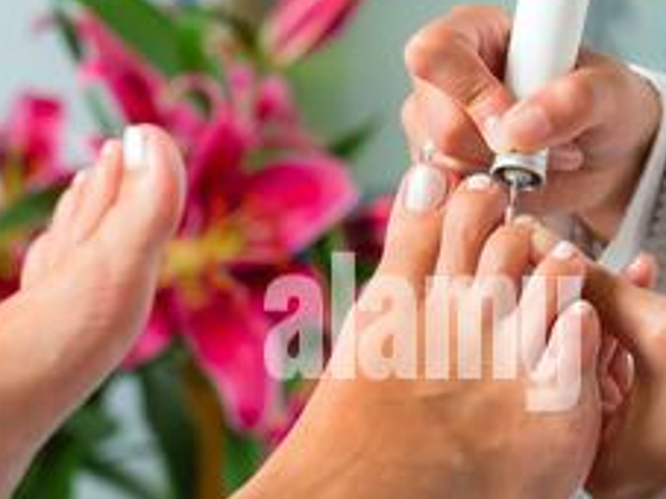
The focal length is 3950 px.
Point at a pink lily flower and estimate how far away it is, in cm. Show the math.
Pixel: (242, 262)
Opposite edges: (230, 421), (247, 136)
Apparent size = √((247 - 230)² + (421 - 136)²) = 286 px
Actual size ≈ 13.1 cm
Distance from the camera = focal length · actual size / apparent size = 3950 · 13.1 / 286 = 180.9 cm
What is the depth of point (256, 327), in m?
1.817
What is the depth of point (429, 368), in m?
1.309
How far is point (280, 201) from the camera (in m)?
1.827
